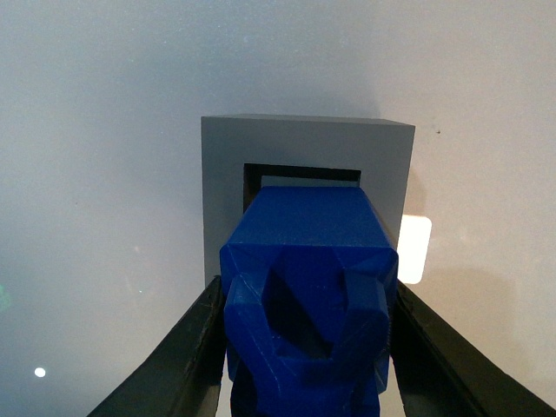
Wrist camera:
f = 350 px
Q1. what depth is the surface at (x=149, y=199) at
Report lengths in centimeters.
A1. approximately 25 cm

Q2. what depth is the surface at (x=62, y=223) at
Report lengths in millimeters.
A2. approximately 264 mm

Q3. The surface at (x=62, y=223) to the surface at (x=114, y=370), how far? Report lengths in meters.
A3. approximately 0.13 m

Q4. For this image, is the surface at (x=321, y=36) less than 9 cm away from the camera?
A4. nope

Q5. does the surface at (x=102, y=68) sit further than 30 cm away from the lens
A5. nope

